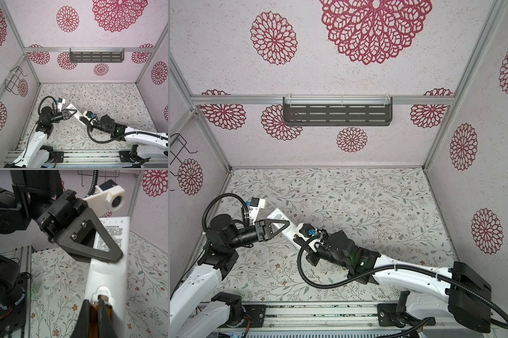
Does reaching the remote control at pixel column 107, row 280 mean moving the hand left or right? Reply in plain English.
To line up with the remote control at pixel column 107, row 280, the gripper must shift right.
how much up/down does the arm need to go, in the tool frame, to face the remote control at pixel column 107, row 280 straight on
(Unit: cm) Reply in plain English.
In tool coordinates, the vertical delta from the gripper's pointing axis to the remote control at pixel column 107, row 280 is 1.0 cm up.
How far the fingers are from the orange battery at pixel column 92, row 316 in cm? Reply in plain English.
The separation between the fingertips and the orange battery at pixel column 92, row 316 measures 1.0 cm.
